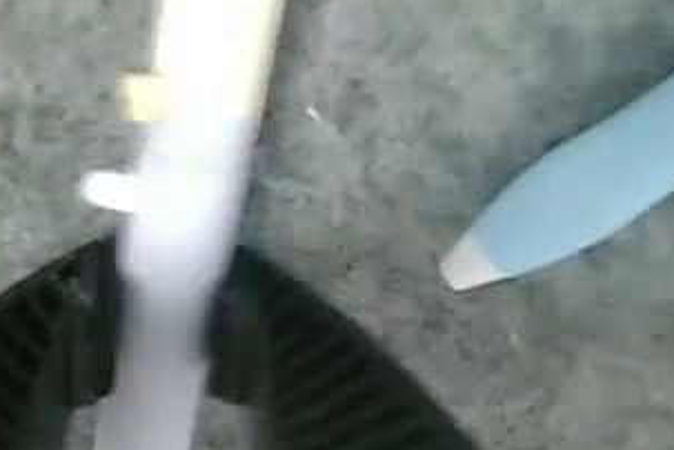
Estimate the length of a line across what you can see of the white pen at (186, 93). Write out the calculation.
True span ≈ 1.5 cm
Endpoints: (125, 80), (262, 109)
Span in pixels = √((262 − 125)² + (109 − 80)²) = 140 px
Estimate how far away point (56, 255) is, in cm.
12.2
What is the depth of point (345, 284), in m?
0.12
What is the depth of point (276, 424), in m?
0.10
